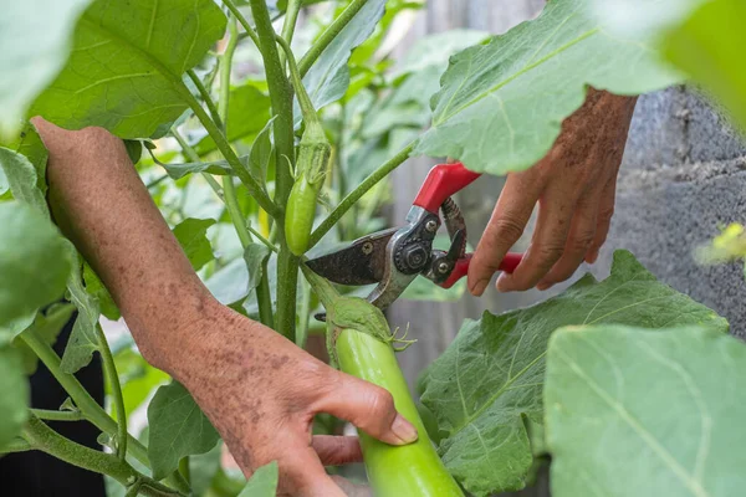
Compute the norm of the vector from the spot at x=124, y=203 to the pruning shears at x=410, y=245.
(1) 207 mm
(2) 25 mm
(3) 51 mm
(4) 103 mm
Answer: 1
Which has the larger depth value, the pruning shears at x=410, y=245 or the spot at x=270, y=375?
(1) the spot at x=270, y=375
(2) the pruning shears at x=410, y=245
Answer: 2
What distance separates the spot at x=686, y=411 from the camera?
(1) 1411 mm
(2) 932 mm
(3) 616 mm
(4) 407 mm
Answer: 3
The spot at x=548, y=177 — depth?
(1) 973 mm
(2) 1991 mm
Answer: 1
